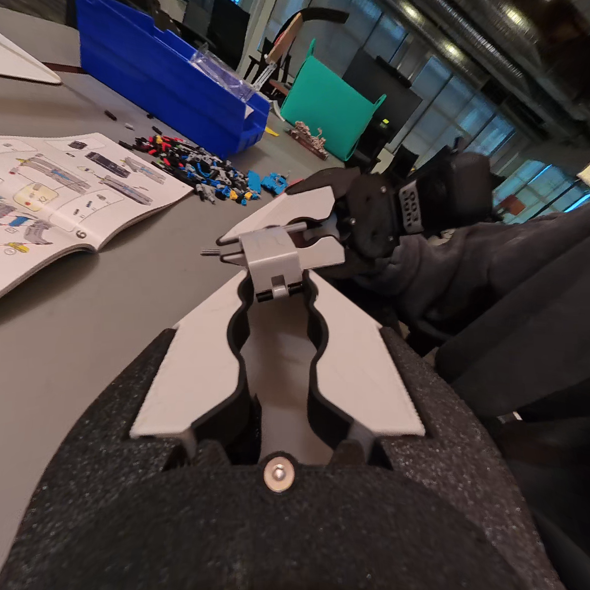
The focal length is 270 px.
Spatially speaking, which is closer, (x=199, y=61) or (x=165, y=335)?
(x=165, y=335)

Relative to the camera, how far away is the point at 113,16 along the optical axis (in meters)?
0.39

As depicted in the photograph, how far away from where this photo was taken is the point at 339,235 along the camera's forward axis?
10.07 inches

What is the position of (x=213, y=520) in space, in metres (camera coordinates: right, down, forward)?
(-0.014, 0.038, 0.045)

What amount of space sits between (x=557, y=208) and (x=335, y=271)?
6.89m

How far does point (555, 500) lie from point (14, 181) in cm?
45.9

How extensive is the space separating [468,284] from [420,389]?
0.36 metres

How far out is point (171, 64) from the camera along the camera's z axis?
417 mm

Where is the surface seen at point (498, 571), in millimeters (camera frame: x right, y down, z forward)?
(30, 41, 41)

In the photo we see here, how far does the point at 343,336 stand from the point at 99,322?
0.17 meters

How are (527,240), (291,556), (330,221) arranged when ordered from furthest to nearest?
(527,240), (330,221), (291,556)

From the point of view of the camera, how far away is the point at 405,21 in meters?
5.03

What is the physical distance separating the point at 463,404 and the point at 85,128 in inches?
17.98

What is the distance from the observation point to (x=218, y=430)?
0.07m

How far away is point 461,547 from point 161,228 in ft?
1.00

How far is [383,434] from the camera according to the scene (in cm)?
6.3

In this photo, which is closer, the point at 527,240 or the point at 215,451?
the point at 215,451

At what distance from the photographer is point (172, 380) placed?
0.07 m

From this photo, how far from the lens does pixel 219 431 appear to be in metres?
0.07

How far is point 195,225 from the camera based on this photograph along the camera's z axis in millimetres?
313

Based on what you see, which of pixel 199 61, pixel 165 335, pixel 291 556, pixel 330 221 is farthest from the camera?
pixel 199 61

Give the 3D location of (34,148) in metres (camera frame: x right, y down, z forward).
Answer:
(-0.236, -0.132, 0.237)

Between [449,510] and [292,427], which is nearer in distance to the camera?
[449,510]
